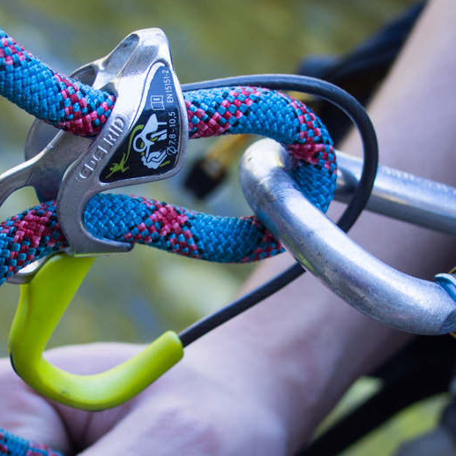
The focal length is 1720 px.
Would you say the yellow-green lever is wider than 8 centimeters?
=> no
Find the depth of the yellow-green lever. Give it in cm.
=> 41.4
